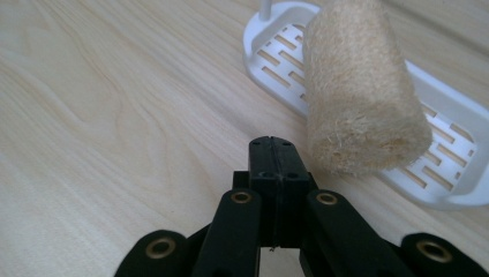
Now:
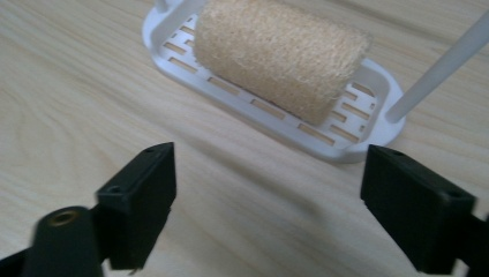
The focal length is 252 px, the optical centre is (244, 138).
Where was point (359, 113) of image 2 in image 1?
[455, 158]
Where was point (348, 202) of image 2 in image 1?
hidden
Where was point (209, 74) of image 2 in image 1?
[302, 91]
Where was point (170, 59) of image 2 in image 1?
[263, 68]
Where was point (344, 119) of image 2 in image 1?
[438, 162]
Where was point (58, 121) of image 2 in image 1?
[152, 115]
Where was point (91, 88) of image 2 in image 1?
[184, 86]
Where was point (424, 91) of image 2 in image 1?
out of view
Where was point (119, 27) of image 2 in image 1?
[213, 26]
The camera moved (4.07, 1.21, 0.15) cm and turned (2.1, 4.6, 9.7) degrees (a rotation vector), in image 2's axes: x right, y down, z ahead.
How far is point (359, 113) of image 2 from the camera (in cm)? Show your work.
In image 1: (455, 158)
Lens distortion: small
Corrected for the turn = (455, 158) rotated by (-2.1, -4.6, -9.7) degrees = (424, 134)
Disparity in x = 424 - 359 = 65 px
Pixels from centre = 424 - 244 = 180 px
Depth = (focal length · move right - pixels from centre · move ahead) / disparity = (252 · 4.07 - 180 · 0.15) / 65 = (1025.64 - 27) / 65 = 998.64 / 65 = 15.4 cm
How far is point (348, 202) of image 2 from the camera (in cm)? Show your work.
In image 1: hidden, so can't triangulate
Depth ≈ 12.9 cm
